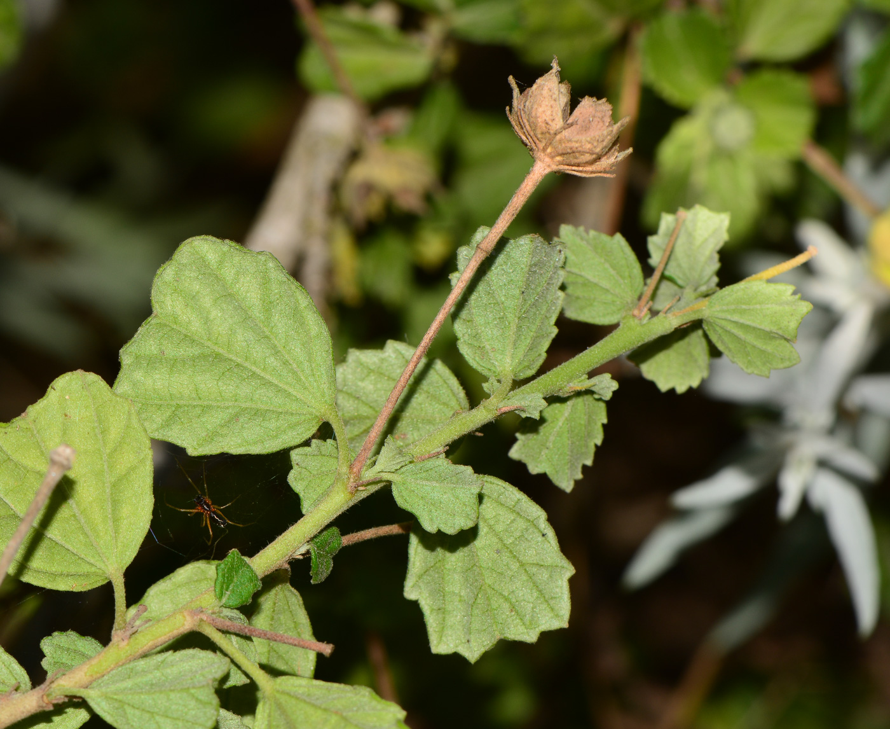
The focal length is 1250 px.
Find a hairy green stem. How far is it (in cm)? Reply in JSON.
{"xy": [238, 657], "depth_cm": 8.5}
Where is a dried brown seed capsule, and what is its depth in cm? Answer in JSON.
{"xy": [565, 130], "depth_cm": 8.3}
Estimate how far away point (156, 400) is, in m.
0.09
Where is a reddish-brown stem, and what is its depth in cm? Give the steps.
Pixel: (447, 307)
Endpoints: (351, 488), (538, 160)
Size in pixels = √((538 - 351)² + (488 - 160)²) = 378 px
Actual size ≈ 2.6 cm
Distance from the camera = focal length × actual size / size in pixels = 1250 × 2.6 / 378 = 8.6 cm
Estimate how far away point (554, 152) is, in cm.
8.4
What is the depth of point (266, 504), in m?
0.10
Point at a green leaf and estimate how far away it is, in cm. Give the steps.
Pixel: (229, 354)
Endpoints: (177, 249), (278, 450)
Size in pixels = √((278 - 177)² + (450 - 249)²) = 225 px
Actual size ≈ 1.6 cm
Distance from the camera = focal length × actual size / size in pixels = 1250 × 1.6 / 225 = 8.9 cm
